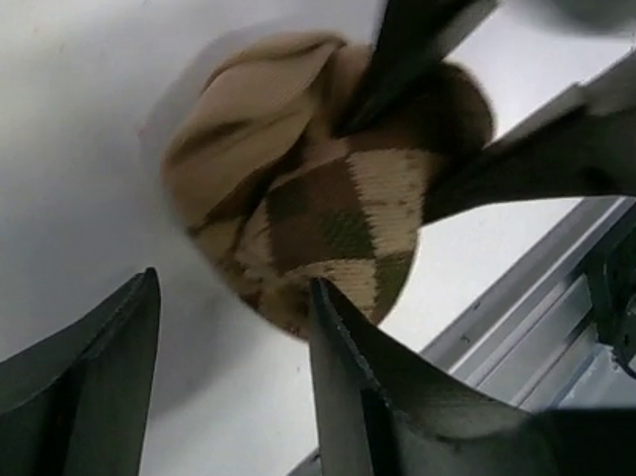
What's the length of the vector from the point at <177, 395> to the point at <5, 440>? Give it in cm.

12.2 cm

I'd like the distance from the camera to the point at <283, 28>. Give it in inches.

7.7 in

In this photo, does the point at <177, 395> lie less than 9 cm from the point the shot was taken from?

No

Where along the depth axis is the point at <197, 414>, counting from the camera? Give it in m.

0.183 m

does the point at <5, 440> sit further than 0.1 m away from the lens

No

